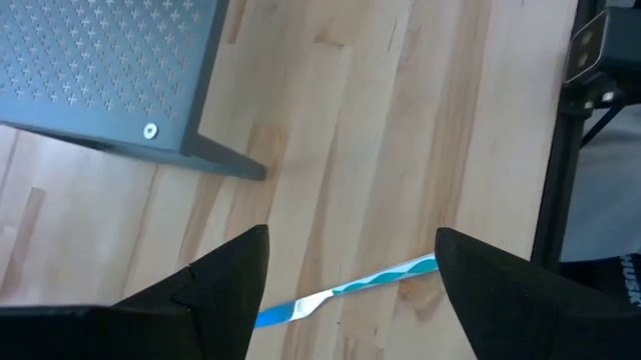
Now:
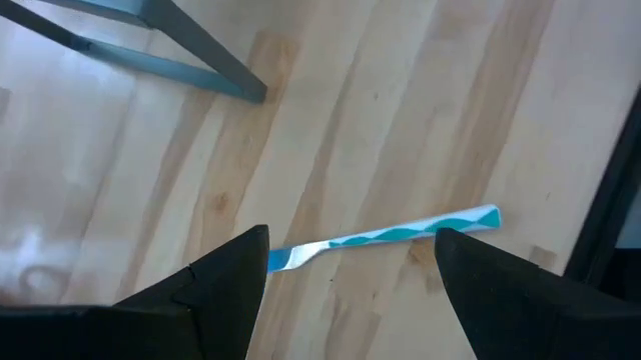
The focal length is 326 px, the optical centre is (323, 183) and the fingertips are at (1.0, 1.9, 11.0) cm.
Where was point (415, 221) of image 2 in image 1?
[400, 265]
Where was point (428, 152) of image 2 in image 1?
[402, 206]
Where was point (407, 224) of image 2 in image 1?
[393, 268]
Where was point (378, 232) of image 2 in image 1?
[371, 277]
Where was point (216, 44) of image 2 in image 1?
[228, 151]
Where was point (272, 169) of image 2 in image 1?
[278, 233]
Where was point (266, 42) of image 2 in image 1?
[261, 132]
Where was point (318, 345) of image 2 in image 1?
out of view
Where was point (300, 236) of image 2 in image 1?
[308, 288]
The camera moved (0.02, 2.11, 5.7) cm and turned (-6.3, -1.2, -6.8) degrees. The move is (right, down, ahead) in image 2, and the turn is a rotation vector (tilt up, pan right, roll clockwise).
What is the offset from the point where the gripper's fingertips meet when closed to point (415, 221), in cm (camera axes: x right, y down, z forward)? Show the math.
Match in image 1: (400, 265)
Lens distortion: small
With the camera's turn undone = (400, 265) rotated by (6.3, 1.2, 6.8) degrees = (397, 237)
Parallax in x = 397 - 415 = -18 px
Pixels from centre = 397 - 323 = 74 px
Depth = (focal length · move right - pixels from centre · move ahead) / parallax = (326 · 0.02 - 74 · 5.7) / (-18) = (6.52 - 421.8) / (-18) = -415.28 / (-18) = 23.1 cm
Right of the camera = (x - centre x) · depth / focal length = (415 - 323) · 23.1 / 326 = 6.5 cm
Down from the camera = (y - centre y) · depth / focal length = (221 - 183) · 23.1 / 326 = 2.7 cm
From the fingertips = (right, down, depth) - fingertips = (6.5, 2.7, 23.1) - (1.0, 1.9, 11.0) = (5.5, 0.8, 12.1) cm
Between the fingers? no
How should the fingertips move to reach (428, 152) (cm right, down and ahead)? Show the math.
Match in image 1: (402, 206)
Lens distortion: small
With the camera's turn undone = (402, 206) rotated by (6.3, 1.2, 6.8) degrees = (408, 180)
Parallax in y = 180 - 152 = 28 px
Pixels from centre = 180 - 183 = -3 px
Depth = (focal length · move down - pixels from centre · move ahead) / parallax = (326 · 2.11 - (-3) · 5.7) / 28 = (687.86 - (-17.1)) / 28 = 704.96 / 28 = 25.2 cm
Right of the camera = (x - centre x) · depth / focal length = (428 - 323) · 25.2 / 326 = 8.1 cm
Down from the camera = (y - centre y) · depth / focal length = (152 - 183) · 25.2 / 326 = -2.4 cm
From the fingertips = (right, down, depth) - fingertips = (8.1, -2.4, 25.2) - (1.0, 1.9, 11.0) = (7.1, -4.3, 14.2) cm
Between the fingers? no
